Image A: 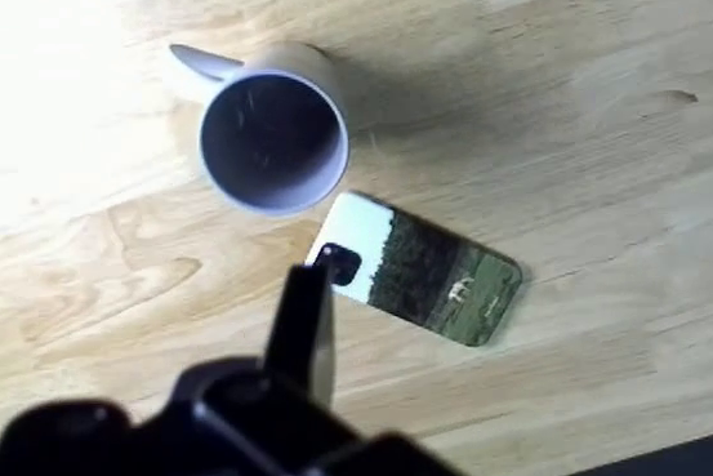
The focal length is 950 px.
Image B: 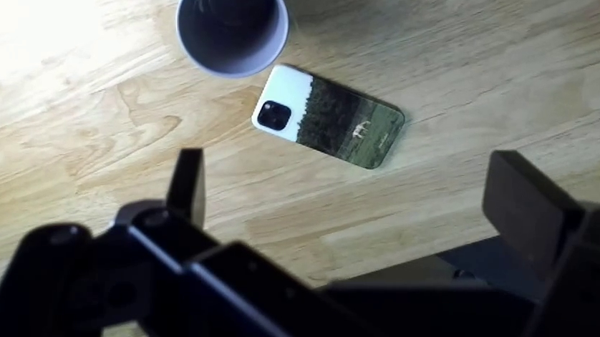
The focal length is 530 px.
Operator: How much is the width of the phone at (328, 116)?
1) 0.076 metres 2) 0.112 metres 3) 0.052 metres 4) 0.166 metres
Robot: 1) 0.076 metres
